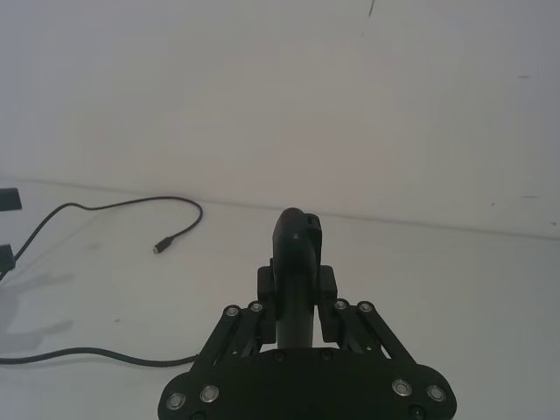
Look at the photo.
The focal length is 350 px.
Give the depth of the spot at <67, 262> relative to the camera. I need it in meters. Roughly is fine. Approximately 0.47 m
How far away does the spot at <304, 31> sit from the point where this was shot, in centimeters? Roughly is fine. Approximately 50 cm
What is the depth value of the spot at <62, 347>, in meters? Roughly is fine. Approximately 0.35 m
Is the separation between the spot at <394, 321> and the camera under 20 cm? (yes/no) No
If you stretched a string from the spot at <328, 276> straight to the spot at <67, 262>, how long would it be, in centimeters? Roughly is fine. Approximately 44 cm
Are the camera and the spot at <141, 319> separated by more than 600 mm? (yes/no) No
